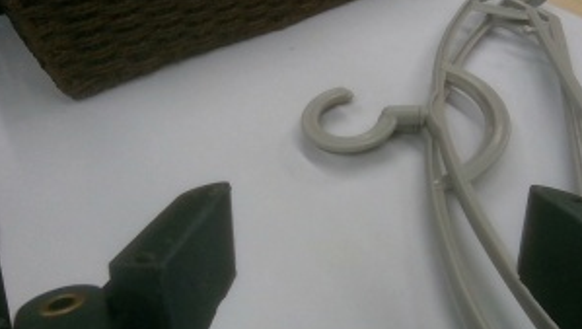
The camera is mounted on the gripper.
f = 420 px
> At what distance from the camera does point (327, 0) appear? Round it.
Roughly 42 centimeters from the viewpoint.
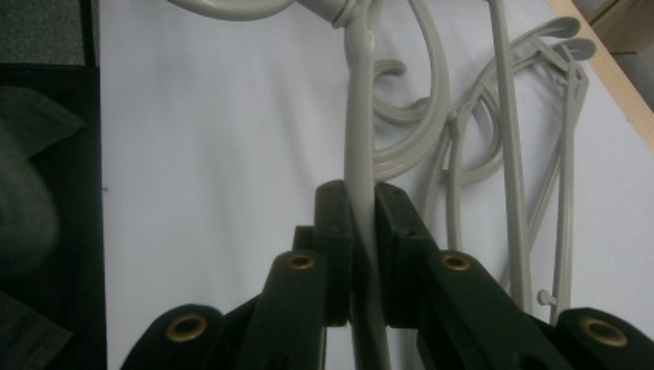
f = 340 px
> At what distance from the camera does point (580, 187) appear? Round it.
Roughly 30 centimeters from the viewpoint.
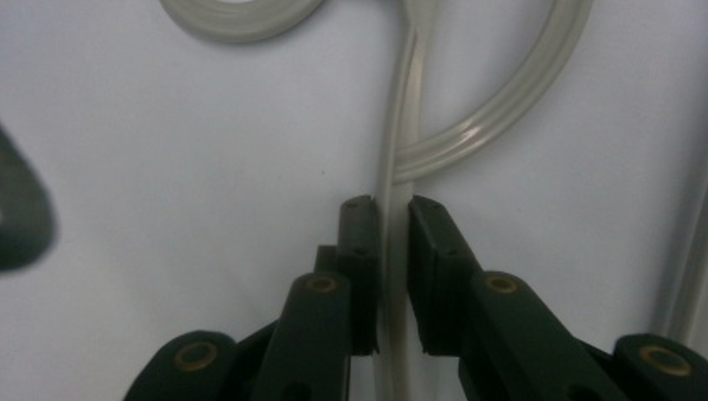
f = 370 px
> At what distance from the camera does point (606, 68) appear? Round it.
Roughly 10 centimeters from the viewpoint.
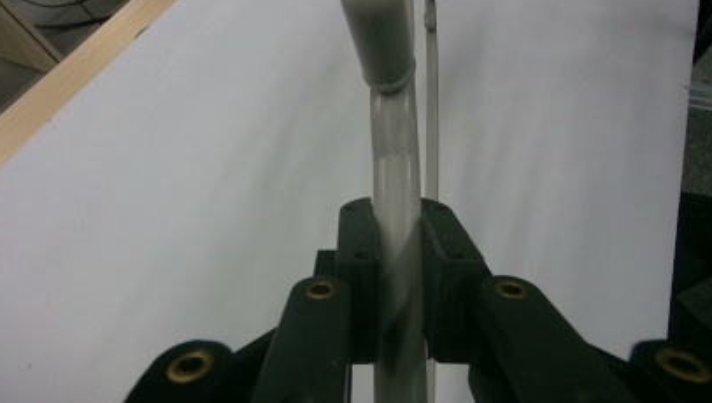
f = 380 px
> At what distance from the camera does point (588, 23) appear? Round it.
Roughly 32 centimeters from the viewpoint.
